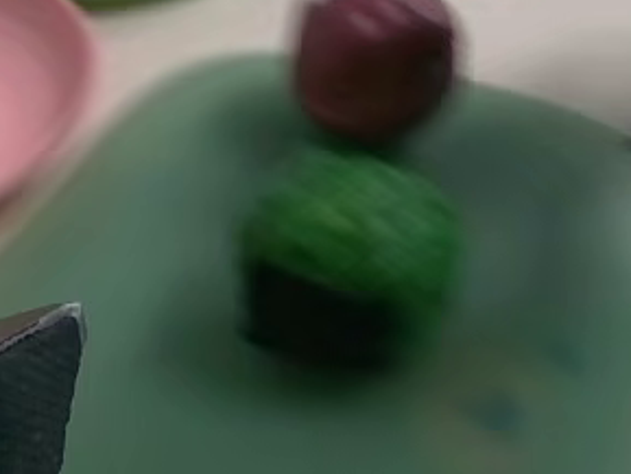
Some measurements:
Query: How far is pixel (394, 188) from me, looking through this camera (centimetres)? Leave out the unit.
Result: 21.0
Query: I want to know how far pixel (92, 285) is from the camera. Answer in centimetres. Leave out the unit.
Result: 24.6
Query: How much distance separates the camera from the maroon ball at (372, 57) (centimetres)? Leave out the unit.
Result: 27.3
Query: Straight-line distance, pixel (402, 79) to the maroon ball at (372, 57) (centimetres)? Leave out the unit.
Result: 1.3
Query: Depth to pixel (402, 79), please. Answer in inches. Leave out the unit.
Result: 10.9
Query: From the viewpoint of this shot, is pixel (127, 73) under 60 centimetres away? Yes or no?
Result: yes
